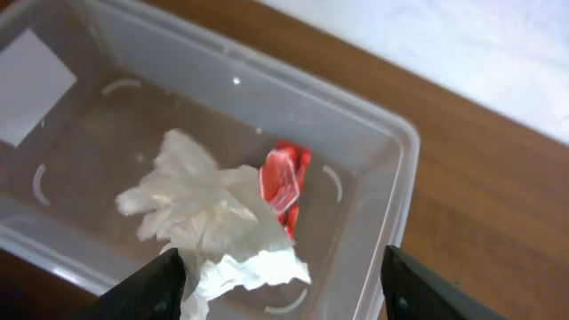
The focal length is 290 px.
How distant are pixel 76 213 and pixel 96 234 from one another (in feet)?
0.093

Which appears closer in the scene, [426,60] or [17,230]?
[17,230]

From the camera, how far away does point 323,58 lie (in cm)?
36.4

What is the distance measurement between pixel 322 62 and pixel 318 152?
12.7cm

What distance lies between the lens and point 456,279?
284mm

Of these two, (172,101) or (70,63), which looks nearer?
(70,63)

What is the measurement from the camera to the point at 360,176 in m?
0.306

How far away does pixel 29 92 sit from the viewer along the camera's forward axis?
24.3 centimetres

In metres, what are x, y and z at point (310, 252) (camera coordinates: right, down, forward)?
(0.024, 0.089, 0.277)

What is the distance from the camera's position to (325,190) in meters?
0.301

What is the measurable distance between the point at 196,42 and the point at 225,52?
27 mm

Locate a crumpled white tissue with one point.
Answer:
(209, 209)

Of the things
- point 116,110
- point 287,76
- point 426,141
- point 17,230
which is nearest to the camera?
point 17,230

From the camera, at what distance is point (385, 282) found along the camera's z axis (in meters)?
0.093

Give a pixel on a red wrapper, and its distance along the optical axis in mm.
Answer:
(284, 178), 272 mm

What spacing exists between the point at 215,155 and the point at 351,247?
6.36 inches

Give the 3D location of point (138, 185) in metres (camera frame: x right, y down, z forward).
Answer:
(-0.143, 0.025, 0.280)

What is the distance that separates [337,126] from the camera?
0.257 meters

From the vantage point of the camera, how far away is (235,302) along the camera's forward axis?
0.253m
